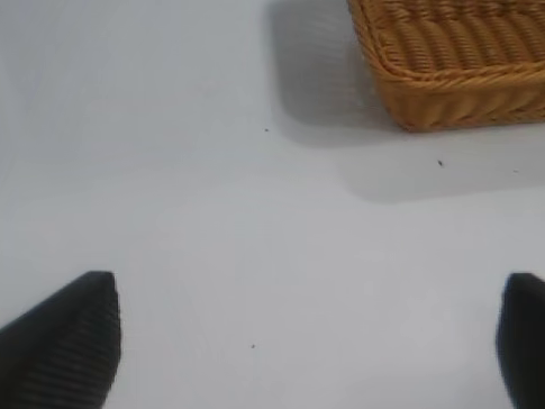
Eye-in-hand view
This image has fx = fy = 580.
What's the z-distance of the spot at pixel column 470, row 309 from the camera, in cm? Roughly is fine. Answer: About 35 cm.
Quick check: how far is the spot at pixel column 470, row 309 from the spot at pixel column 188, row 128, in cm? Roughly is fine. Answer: About 24 cm.
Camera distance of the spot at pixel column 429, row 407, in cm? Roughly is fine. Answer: About 32 cm.
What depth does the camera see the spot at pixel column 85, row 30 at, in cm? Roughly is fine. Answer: About 52 cm.
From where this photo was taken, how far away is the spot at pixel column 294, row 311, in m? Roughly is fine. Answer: About 0.35 m.
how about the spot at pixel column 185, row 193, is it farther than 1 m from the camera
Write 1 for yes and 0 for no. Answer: 0
